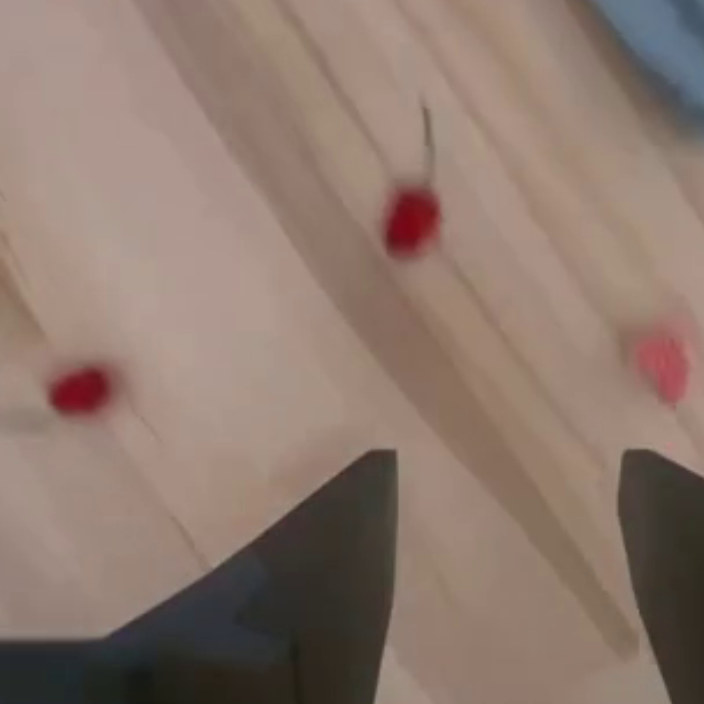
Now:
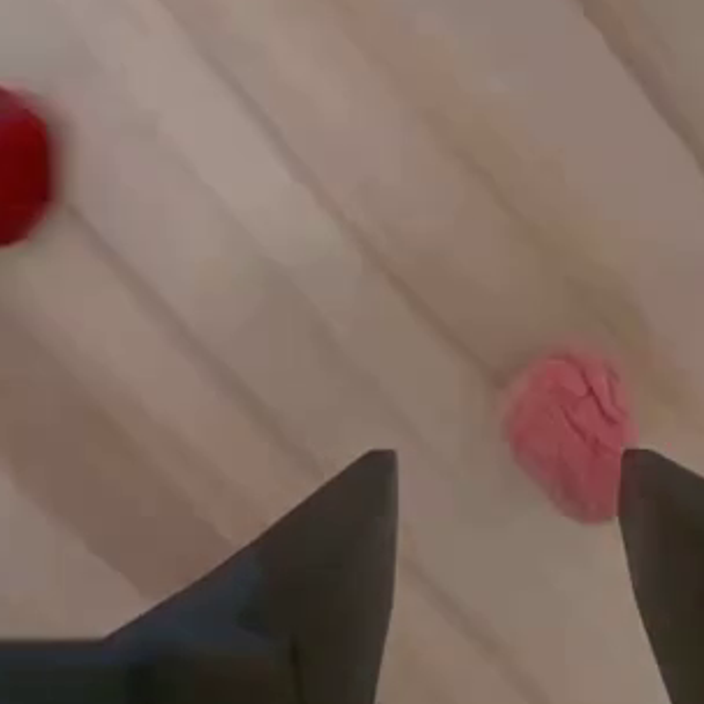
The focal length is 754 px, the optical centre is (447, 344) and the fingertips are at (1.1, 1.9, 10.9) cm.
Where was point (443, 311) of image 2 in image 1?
[611, 312]
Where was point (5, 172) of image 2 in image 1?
[417, 221]
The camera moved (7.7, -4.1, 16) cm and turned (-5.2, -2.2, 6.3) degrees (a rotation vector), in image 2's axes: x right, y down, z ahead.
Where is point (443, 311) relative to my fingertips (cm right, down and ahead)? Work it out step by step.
Match in image 1: (611, 312)
Lens distortion: small
Corrected for the turn = (611, 312) rotated by (5.2, 2.2, -6.3) degrees = (635, 223)
Parallax in x = 635 - 443 = 192 px
Pixels from centre = 635 - 447 = 188 px
Depth = (focal length * move right - pixels from centre * move ahead) / parallax = (754 * 7.7 - 188 * 16) / 192 = (5805.8 - 3008) / 192 = 2797.8 / 192 = 14.6 cm
Right of the camera = (x - centre x) * depth / focal length = (443 - 447) * 14.6 / 754 = -0.1 cm
Down from the camera = (y - centre y) * depth / focal length = (311 - 344) * 14.6 / 754 = -0.6 cm
Offset = (right, down, depth) - fingertips = (-0.1, -0.6, 14.6) - (1.1, 1.9, 10.9) = (-1.2, -2.5, 3.7) cm
Would closing now pinch that exact spot? no
